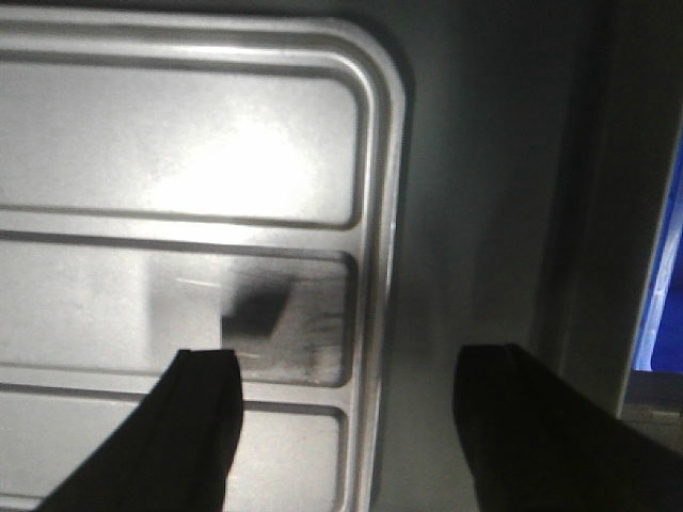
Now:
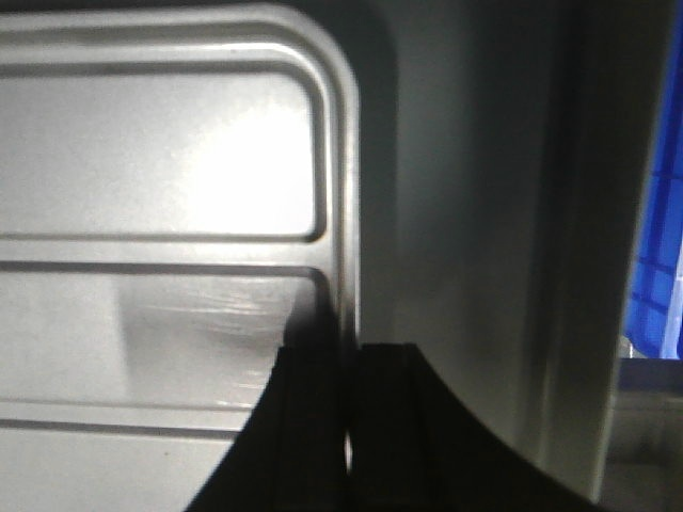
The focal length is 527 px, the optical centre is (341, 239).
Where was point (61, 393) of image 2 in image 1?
[88, 366]
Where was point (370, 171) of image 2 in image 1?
[404, 172]
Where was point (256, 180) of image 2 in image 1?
[299, 175]
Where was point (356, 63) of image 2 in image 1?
[401, 71]
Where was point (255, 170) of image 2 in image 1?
[299, 165]
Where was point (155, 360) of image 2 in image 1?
[184, 338]
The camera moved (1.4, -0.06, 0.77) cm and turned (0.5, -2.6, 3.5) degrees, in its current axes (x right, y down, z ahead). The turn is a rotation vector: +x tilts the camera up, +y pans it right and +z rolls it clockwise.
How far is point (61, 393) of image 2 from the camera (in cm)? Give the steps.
Same point in image 1: (88, 366)
Lens distortion: small
With the camera's turn undone = (88, 366) rotated by (-0.5, 2.6, -3.5) degrees = (124, 383)
Parallax in x = 124 - 61 = 63 px
Pixels from centre = 124 - 341 = -217 px
Depth = (focal length · move right - pixels from centre · move ahead) / parallax = (527 · 1.4 - (-217) · 0.77) / 63 = (737.8 - (-167.09)) / 63 = 904.89 / 63 = 14.4 cm
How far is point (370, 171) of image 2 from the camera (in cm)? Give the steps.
Same point in image 1: (404, 172)
Lens distortion: small
With the camera's turn undone = (404, 172) rotated by (-0.5, 2.6, -3.5) degrees = (424, 172)
Parallax in x = 424 - 370 = 54 px
Pixels from centre = 424 - 341 = 83 px
Depth = (focal length · move right - pixels from centre · move ahead) / parallax = (527 · 1.4 - 83 · 0.77) / 54 = (737.8 - 63.91) / 54 = 673.89 / 54 = 12.5 cm
